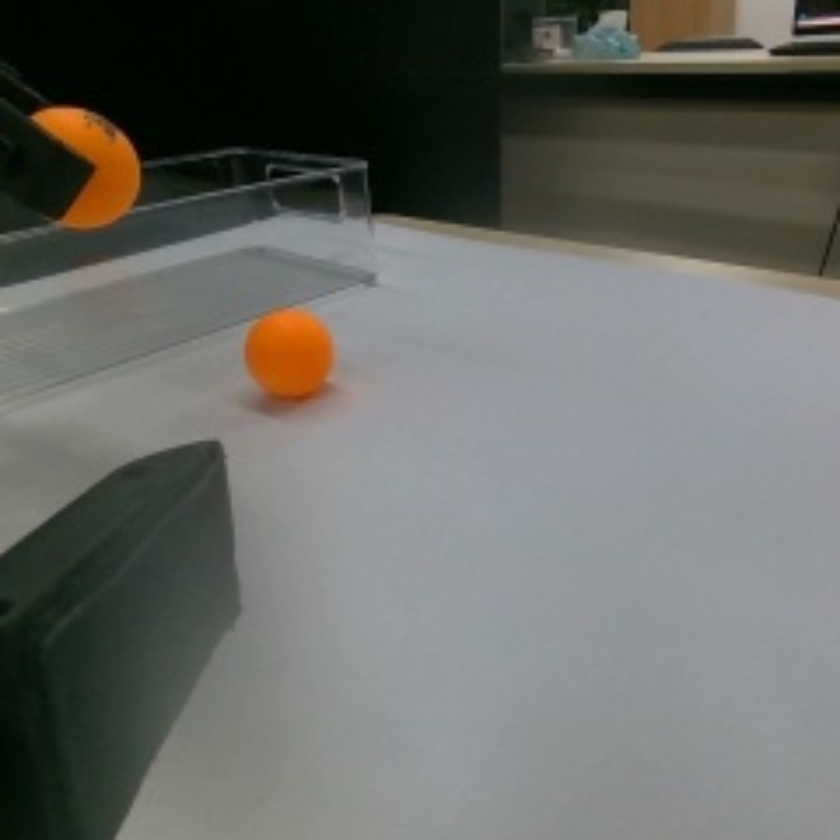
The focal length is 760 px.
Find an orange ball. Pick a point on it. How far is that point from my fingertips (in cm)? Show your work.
Where the fingertips would meet: at (577, 463), depth ≈ 11.2 cm
Orange ball: at (82, 131), depth ≈ 25.2 cm
Ahead = object depth − fingertip depth = 25.2 − 11.2 = 14.0 cm
Right of the fingertips ≈ -15.4 cm
Down from the fingertips ≈ -10.2 cm
Total distance = √(ahead² + right² + down²) = √(14.0² + (-15.4)² + (-10.2)²) = 23.2 cm
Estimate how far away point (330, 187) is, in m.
0.46
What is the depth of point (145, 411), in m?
0.35
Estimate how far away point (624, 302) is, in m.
0.45
